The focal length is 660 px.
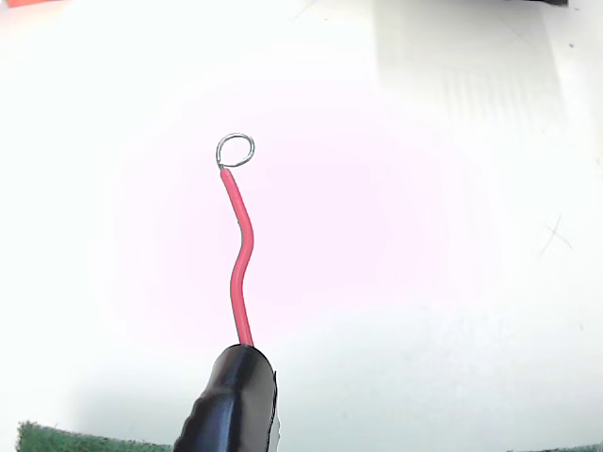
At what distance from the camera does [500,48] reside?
0.250m

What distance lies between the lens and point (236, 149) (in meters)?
0.234

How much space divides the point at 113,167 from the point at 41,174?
32mm

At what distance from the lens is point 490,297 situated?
20.4 centimetres

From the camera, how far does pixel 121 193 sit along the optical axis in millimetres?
228

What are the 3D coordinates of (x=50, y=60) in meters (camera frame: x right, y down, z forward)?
(-0.122, -0.076, 0.262)

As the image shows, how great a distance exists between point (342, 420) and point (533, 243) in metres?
0.088

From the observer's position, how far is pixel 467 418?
187 mm

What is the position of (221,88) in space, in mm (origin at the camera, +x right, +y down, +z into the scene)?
(-38, -54, 246)

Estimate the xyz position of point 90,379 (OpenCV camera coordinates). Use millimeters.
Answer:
(-76, 50, 198)

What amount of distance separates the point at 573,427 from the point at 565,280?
0.051m

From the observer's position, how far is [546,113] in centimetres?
23.4

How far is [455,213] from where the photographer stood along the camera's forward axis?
8.58 inches

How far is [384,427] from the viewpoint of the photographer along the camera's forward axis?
188mm

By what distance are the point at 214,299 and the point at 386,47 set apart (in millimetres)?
122

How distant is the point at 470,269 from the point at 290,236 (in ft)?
0.199

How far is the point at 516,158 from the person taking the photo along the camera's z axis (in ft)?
0.742

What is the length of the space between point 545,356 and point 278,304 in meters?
0.088
